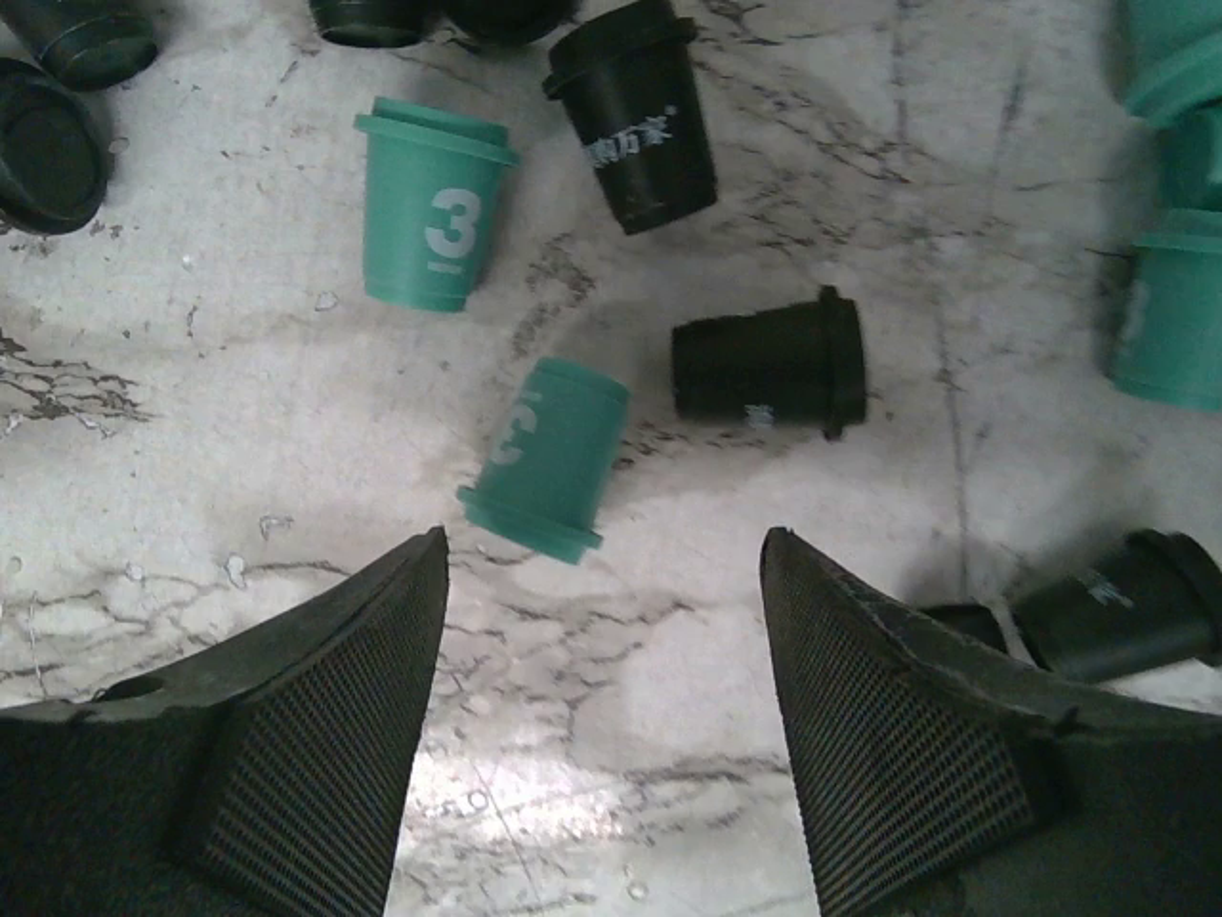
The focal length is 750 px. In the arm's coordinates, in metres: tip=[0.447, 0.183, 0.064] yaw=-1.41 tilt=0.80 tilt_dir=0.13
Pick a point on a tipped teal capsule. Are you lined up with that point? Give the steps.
Tipped teal capsule: pixel (550, 459)
Spot straight below the gripper: (588, 535)
Gap right in the picture: about -0.008 m
Gap up in the picture: about 0.018 m
Picture right, in the arm's axes = (cos(yaw), sin(yaw)) = (cos(-1.41), sin(-1.41)) = (0.160, -0.987)
Picture up, in the arm's axes = (-sin(yaw), cos(yaw)) = (0.987, 0.160)
Move = gap right * picture right + gap up * picture up = -0.008 * (0.160, -0.987) + 0.018 * (0.987, 0.160) = (0.016, 0.011) m
Target = tip + move = (0.447, 0.183) + (0.016, 0.011) = (0.463, 0.194) m
Length of the move = sqrt(0.016^2 + 0.011^2) = 0.019 m
Lined up (within 0.02 m)? 0.019 < 0.02, so yes
